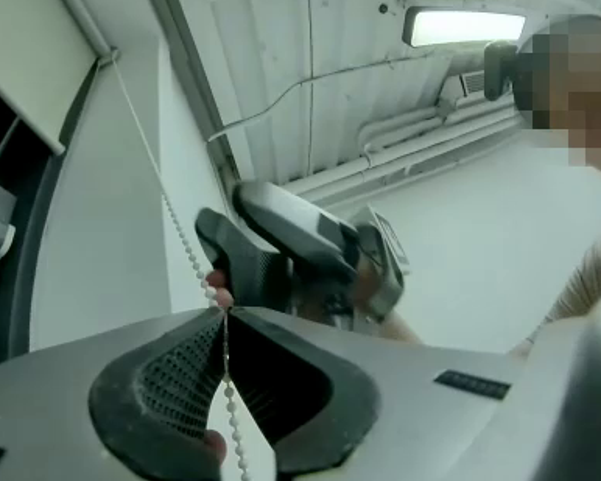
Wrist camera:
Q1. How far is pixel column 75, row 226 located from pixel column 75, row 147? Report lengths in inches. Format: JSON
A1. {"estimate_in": 8.4}

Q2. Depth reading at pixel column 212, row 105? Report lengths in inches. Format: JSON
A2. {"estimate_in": 44.9}

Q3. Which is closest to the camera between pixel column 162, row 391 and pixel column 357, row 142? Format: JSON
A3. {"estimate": "pixel column 162, row 391"}

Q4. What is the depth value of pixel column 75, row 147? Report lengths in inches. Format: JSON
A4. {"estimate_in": 12.0}

